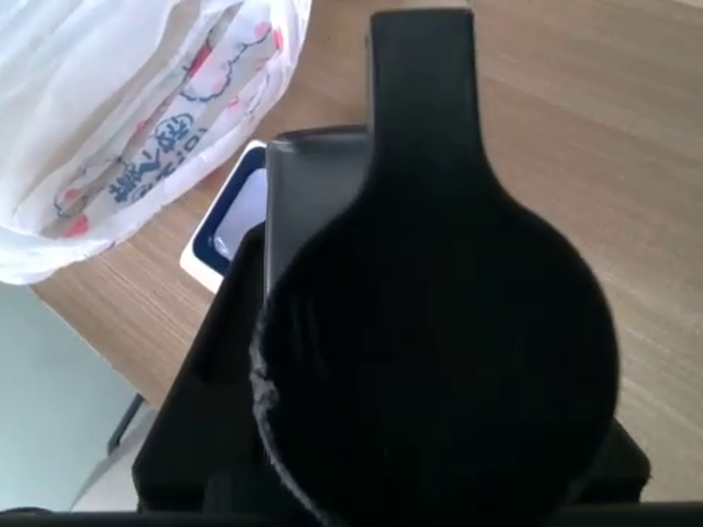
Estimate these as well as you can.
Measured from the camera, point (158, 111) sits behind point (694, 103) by 69 millimetres.
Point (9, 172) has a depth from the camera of 402 millimetres.
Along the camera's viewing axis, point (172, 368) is 364 millimetres out.
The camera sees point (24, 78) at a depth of 366 millimetres.
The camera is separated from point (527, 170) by 368 millimetres.
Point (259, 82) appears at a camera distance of 425 millimetres.
